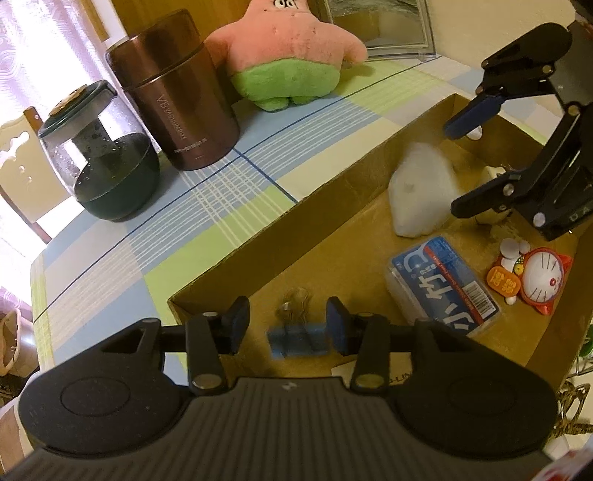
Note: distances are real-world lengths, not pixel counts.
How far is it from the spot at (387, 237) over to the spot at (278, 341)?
0.126 meters.
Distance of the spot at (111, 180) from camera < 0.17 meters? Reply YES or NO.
NO.
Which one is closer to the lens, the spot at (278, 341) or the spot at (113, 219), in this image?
The spot at (278, 341).
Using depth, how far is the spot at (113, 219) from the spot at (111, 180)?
0.060 meters.
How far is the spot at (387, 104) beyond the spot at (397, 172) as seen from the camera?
0.104 meters.
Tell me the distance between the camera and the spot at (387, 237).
0.231 meters.
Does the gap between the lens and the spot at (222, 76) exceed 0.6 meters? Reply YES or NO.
NO.
